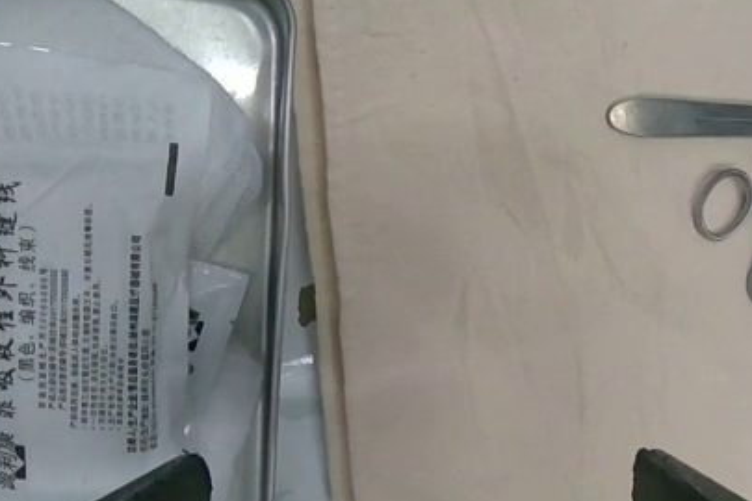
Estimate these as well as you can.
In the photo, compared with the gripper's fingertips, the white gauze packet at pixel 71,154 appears higher.
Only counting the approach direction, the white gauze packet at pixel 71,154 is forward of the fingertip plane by 66 millimetres.
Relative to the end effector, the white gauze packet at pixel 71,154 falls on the left.
